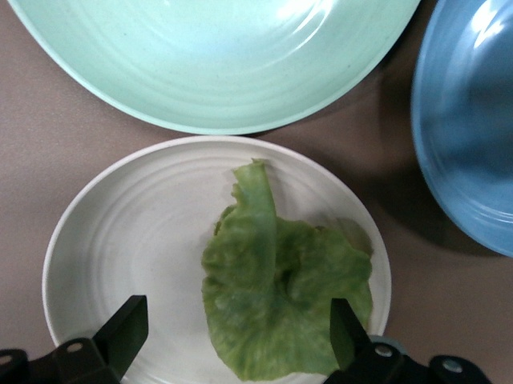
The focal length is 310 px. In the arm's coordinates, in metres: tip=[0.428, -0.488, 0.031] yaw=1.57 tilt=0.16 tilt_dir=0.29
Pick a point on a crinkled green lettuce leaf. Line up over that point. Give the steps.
Crinkled green lettuce leaf: pixel (280, 289)
Where the gripper would land: (239, 291)
Error right in the picture: about 0.025 m
Error up in the picture: about -0.004 m
Picture right, in the arm's axes = (cos(yaw), sin(yaw)) = (cos(1.57), sin(1.57)) = (0.001, 1.000)
Picture up, in the arm's axes = (-sin(yaw), cos(yaw)) = (-1.000, 0.001)
Move = error right * picture right + error up * picture up = 0.025 * (0.001, 1.000) + (-0.004) * (-1.000, 0.001) = (0.004, 0.025) m
Goal = tip + move = (0.428, -0.488) + (0.004, 0.025) = (0.432, -0.463) m
Distance to move = sqrt(0.004^2 + 0.025^2) = 0.025 m
Lined up to begin with (within 0.02 m)? 0.025 >= 0.02, so no
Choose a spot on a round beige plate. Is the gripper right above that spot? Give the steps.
Round beige plate: pixel (129, 225)
Where the gripper would land: (239, 291)
Error right in the picture: about -0.064 m
Error up in the picture: about 0.040 m
Picture right, in the arm's axes = (cos(yaw), sin(yaw)) = (cos(1.57), sin(1.57)) = (0.001, 1.000)
Picture up, in the arm's axes = (-sin(yaw), cos(yaw)) = (-1.000, 0.001)
Move = error right * picture right + error up * picture up = -0.064 * (0.001, 1.000) + 0.040 * (-1.000, 0.001) = (-0.040, -0.064) m
Goal = tip + move = (0.428, -0.488) + (-0.040, -0.064) = (0.388, -0.552) m
Distance to move = sqrt((-0.040)^2 + (-0.064)^2) = 0.075 m
Lined up (within 0.02 m)? 0.075 >= 0.02, so no
